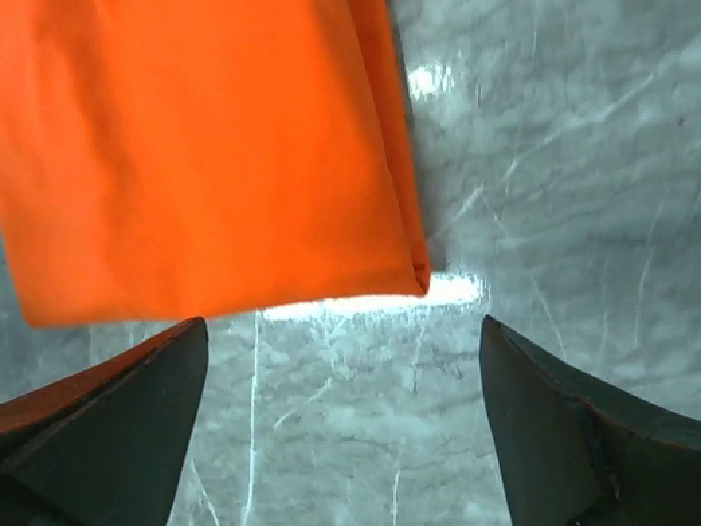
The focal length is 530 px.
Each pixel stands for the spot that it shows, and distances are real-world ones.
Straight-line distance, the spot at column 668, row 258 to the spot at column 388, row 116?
about 4.0 in
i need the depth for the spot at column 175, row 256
about 8.7 in
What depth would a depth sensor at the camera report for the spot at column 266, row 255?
about 7.8 in
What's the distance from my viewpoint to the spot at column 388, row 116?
about 7.1 in
